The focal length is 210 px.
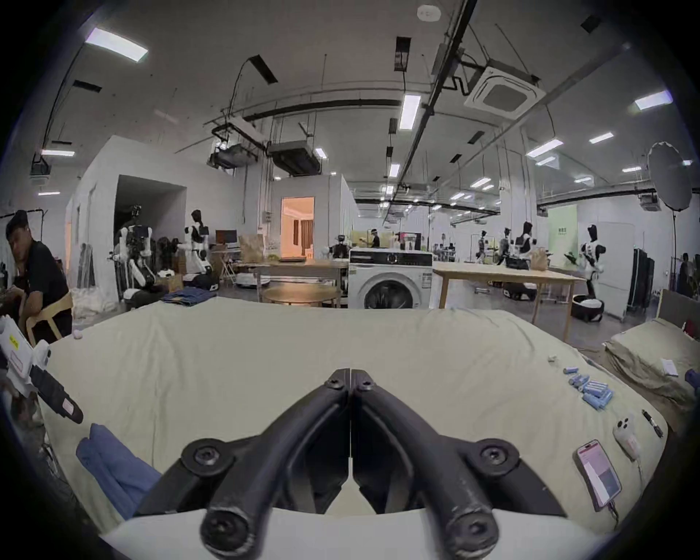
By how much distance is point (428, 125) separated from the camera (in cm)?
550.3

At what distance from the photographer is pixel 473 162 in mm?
6392

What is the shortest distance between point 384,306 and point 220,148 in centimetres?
602.1

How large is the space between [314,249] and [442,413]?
638.4 cm

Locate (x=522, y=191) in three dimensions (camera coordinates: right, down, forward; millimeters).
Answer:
(5305, -2725, 4537)

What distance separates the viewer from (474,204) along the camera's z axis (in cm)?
727.4

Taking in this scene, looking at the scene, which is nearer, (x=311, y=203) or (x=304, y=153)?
(x=304, y=153)

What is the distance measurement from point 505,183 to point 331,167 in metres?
6.81

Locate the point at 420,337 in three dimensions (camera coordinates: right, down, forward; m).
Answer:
(0.242, 0.196, 0.668)

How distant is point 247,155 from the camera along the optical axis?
4.68 m

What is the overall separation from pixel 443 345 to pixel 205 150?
7387 mm

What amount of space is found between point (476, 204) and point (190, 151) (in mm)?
10773

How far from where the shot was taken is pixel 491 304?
307.8 cm

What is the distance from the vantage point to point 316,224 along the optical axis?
630.9 centimetres

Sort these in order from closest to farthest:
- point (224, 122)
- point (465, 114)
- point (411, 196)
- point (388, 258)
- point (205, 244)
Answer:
point (388, 258), point (205, 244), point (224, 122), point (465, 114), point (411, 196)

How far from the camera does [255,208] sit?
5635 millimetres

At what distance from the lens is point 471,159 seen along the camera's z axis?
5855 mm

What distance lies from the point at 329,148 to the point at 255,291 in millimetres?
7218

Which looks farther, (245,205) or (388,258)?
(245,205)

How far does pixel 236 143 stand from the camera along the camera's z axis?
4.44 m

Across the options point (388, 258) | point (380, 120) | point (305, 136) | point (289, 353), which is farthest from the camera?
point (305, 136)

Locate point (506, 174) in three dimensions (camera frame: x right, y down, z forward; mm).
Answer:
(4934, -3309, 4729)

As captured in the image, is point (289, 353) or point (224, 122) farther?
point (224, 122)
